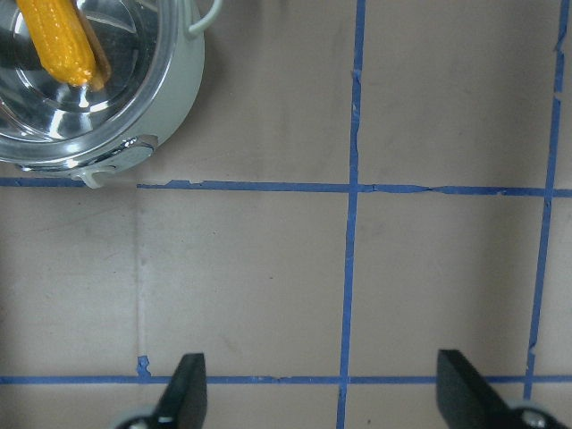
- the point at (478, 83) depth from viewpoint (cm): 48.0
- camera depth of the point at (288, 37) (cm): 46.7
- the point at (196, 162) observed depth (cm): 47.9
